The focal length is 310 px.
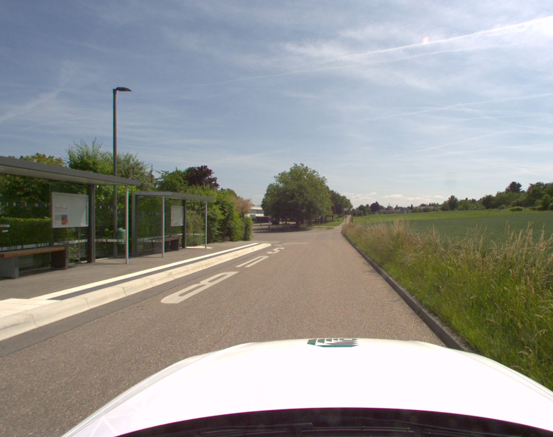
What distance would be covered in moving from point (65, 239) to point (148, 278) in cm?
438

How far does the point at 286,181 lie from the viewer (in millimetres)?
80179

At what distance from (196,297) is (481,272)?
5.42 m

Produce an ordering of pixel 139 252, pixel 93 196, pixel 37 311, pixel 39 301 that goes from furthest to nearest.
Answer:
1. pixel 139 252
2. pixel 93 196
3. pixel 39 301
4. pixel 37 311

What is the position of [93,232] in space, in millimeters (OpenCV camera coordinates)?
(-5652, 448, 10852)

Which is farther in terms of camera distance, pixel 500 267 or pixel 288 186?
pixel 288 186

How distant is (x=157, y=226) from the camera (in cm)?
1465

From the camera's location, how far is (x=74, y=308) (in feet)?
19.8

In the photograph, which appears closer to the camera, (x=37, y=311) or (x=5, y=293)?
(x=37, y=311)

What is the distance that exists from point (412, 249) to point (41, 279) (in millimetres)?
8749

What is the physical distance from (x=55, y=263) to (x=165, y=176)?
48.7 m

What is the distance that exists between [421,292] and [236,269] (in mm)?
6734

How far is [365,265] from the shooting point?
1063 cm

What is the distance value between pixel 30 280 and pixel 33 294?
72.4 inches

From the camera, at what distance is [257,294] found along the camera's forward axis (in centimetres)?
677

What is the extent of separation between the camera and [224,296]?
22.2 ft

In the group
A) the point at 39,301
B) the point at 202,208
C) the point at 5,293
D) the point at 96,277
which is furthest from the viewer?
the point at 202,208

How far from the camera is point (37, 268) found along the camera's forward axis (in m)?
9.45

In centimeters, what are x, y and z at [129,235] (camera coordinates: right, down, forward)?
(-547, 64, 1289)

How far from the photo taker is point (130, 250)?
1304 centimetres

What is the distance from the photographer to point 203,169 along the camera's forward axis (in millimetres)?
67542

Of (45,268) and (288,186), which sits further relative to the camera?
(288,186)

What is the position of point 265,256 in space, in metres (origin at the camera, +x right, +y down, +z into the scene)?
(-0.38, 1.79, 14.87)
